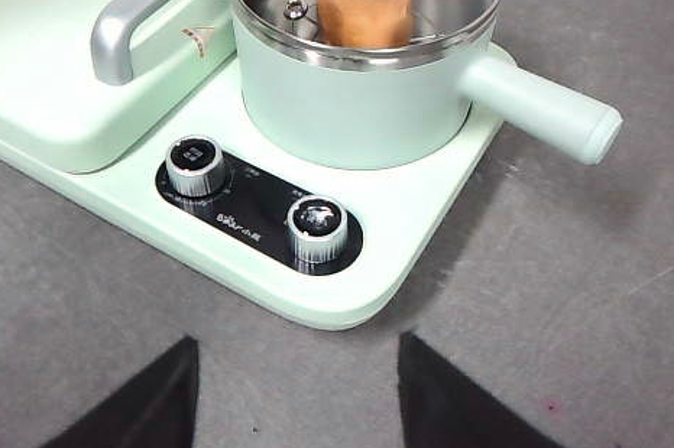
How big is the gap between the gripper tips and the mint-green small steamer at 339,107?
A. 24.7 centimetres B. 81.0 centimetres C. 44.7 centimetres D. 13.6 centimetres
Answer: A. 24.7 centimetres
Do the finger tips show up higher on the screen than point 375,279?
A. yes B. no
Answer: B. no
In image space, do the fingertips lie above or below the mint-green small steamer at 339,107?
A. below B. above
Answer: A. below
